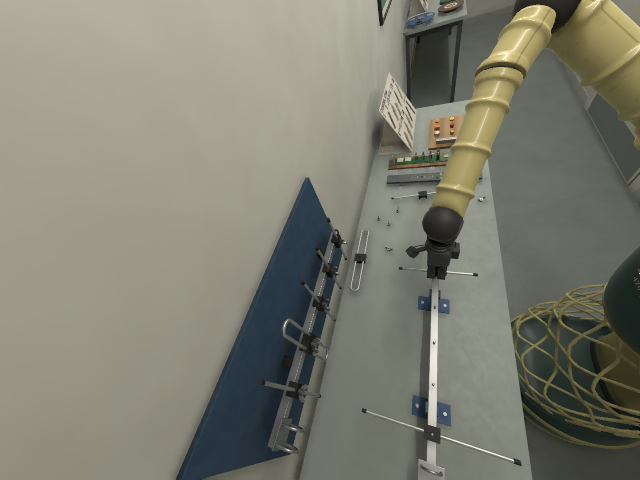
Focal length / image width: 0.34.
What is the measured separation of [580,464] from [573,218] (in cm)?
142.5

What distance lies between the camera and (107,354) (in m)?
0.269

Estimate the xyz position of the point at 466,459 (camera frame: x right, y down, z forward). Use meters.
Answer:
(0.375, 0.562, 0.612)

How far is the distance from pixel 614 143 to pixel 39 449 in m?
3.075

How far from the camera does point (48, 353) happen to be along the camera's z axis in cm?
22.7

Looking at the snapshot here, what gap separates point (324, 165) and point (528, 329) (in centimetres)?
131.6

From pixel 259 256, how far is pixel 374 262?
62.9 centimetres

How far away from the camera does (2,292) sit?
0.658ft

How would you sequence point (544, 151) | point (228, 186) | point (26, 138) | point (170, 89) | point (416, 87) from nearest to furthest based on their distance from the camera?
point (26, 138) < point (170, 89) < point (228, 186) < point (544, 151) < point (416, 87)

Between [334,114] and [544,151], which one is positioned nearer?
[334,114]

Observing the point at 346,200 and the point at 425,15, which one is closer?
the point at 346,200

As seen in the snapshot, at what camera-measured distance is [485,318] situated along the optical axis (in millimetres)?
776

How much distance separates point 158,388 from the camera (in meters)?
0.324

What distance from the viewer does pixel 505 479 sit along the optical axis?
1.881ft

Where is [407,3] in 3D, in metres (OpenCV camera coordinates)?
(1.024, -2.769, 2.799)

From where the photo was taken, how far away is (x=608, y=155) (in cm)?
184.2

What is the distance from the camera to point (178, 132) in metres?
0.334

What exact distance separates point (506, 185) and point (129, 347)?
250.9 cm

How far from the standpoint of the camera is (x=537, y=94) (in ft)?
8.110

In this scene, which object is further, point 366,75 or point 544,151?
point 544,151

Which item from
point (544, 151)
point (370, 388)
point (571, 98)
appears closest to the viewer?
point (370, 388)

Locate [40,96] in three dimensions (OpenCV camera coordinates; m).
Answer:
(-0.251, -0.129, 0.215)

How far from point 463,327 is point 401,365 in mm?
238
